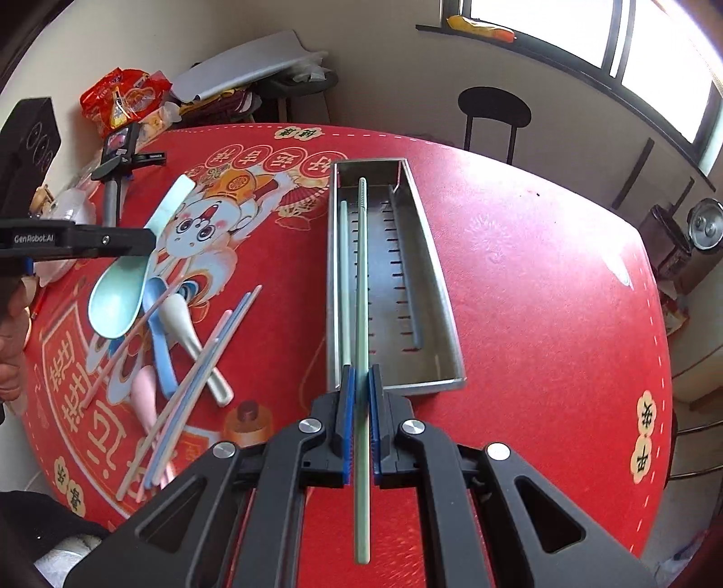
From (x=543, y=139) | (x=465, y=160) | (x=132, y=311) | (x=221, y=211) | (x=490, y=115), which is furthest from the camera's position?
(x=543, y=139)

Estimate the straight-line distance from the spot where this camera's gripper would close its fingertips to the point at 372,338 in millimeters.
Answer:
117

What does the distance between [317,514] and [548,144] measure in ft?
4.39

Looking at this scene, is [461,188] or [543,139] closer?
[461,188]

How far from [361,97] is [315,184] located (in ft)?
3.13

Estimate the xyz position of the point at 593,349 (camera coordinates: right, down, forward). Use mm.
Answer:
(264, 54, 227)

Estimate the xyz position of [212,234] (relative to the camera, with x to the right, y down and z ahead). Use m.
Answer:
(-0.194, -0.087, 0.324)

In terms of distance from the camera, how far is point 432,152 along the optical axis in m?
0.41

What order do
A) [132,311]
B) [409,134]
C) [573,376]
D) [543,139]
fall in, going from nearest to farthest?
[132,311], [573,376], [543,139], [409,134]

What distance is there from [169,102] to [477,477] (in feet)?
3.67

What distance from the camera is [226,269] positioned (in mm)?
293

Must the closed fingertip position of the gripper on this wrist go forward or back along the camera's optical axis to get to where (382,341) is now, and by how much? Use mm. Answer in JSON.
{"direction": "forward", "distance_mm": 115}

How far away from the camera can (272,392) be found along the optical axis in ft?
0.73

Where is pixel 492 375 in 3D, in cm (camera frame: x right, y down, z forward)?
(12.0, 6.7, 22.4)

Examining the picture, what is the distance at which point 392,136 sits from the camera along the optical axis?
0.44 meters

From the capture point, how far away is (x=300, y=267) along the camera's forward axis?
290 millimetres

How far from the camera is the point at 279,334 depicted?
0.825 feet

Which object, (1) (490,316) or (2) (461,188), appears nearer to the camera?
(1) (490,316)

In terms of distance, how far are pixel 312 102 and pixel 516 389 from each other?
1293 mm

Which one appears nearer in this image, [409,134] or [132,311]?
[132,311]

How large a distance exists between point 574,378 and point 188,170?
0.68 m

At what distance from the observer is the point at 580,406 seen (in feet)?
0.65

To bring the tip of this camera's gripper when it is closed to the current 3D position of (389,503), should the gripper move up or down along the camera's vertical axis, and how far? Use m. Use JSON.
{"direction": "down", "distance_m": 0.121}

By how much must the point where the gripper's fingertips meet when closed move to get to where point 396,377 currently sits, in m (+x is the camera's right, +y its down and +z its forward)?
(0.030, 0.028, 0.097)

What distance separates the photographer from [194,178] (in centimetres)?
40.5

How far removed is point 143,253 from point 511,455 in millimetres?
219

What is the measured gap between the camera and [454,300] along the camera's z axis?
0.27 meters
